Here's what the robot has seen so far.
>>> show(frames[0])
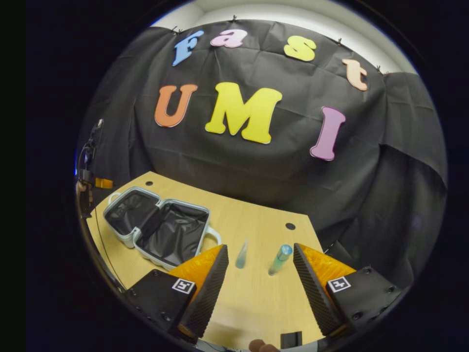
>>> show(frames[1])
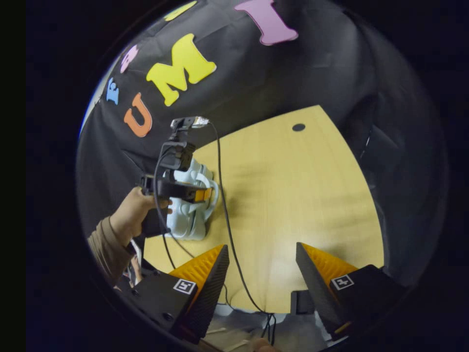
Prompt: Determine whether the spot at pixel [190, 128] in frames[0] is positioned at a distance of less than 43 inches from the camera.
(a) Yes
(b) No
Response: a

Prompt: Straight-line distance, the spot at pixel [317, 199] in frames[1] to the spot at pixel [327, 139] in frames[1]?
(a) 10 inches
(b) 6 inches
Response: a

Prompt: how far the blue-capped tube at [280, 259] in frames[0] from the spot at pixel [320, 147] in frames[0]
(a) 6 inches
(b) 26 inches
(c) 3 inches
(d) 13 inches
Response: b

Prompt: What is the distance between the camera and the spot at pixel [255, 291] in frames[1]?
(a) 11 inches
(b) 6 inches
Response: a

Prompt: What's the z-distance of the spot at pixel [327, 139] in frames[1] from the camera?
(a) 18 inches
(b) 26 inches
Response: a

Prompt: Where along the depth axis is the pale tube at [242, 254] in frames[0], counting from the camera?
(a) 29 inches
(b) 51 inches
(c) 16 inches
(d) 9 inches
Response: c

